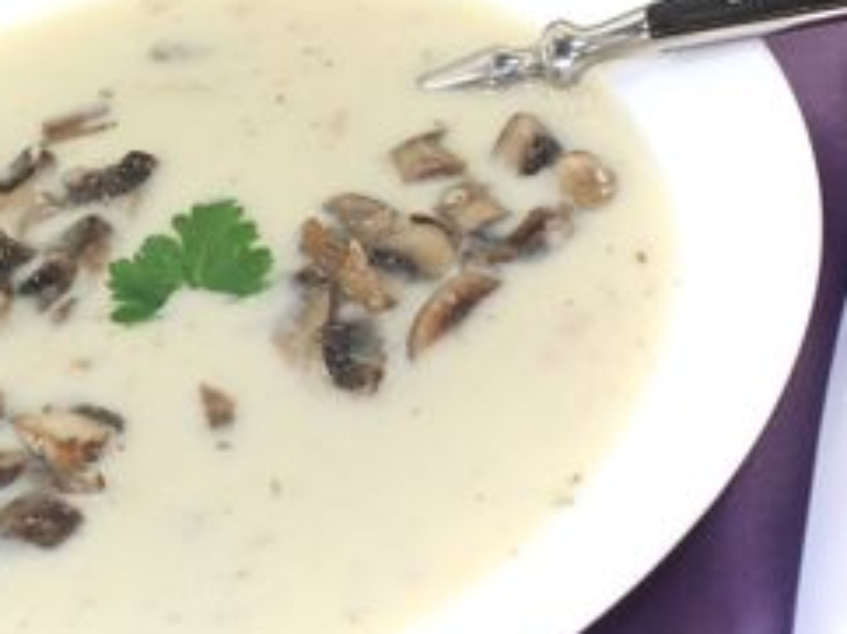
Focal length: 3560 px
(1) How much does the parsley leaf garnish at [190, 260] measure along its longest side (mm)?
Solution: roughly 28 millimetres
